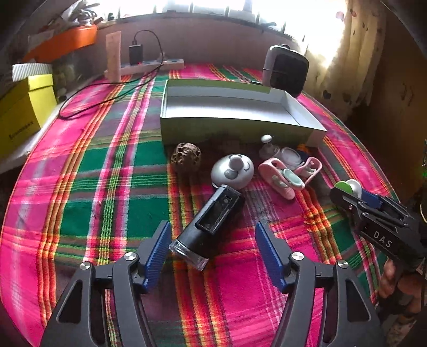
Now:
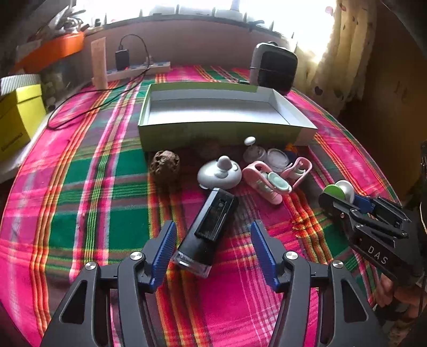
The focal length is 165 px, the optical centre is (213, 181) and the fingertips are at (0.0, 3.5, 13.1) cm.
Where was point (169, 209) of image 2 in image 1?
[190, 200]
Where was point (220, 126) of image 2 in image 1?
[238, 123]
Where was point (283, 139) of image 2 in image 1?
[295, 139]
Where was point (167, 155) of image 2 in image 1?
[190, 147]
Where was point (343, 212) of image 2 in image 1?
[351, 204]
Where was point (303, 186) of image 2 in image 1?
[313, 184]
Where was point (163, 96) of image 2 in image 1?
[179, 92]
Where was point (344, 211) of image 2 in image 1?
[352, 203]
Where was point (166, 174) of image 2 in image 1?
[188, 165]
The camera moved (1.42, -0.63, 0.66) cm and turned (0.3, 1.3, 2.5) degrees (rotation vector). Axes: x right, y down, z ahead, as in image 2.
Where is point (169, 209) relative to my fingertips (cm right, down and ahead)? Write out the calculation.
In image 1: (190, 200)
Lens distortion: small
With the camera's turn undone = (190, 200) rotated by (-0.3, -1.3, -2.5) degrees = (187, 202)
Parallax in x = 187 − 169 = 18 px
Pixels from centre = 187 − 213 = -26 px
Depth = (focal length × move right − pixels from centre × move ahead) / parallax = (165 × 1.42 − (-26) × 0.66) / 18 = (234.3 − (-17.16)) / 18 = 251.46 / 18 = 14.0 cm
Right of the camera ≈ -3.8 cm
Down from the camera ≈ 2.5 cm
From the fingertips = (right, down, depth) − fingertips = (-3.8, 2.5, 14.0) − (0.0, 3.5, 13.1) = (-3.8, -1.0, 0.9) cm
Would closing now pinch that exact spot? maybe
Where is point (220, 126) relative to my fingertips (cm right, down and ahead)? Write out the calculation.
In image 1: (238, 123)
Lens distortion: too large to triangulate
Estimated depth ≈ 16.7 cm
Right of the camera ≈ 0.7 cm
Down from the camera ≈ -5.8 cm
From the fingertips = (right, down, depth) − fingertips = (0.7, -5.8, 16.7) − (0.0, 3.5, 13.1) = (0.7, -9.3, 3.6) cm
Would closing now pinch that exact spot? no
